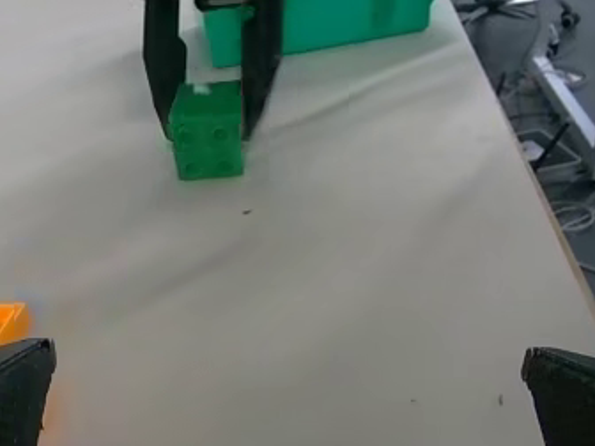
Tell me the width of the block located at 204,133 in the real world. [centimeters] 3.4 centimeters.
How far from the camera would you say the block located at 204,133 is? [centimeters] 32.3 centimeters.
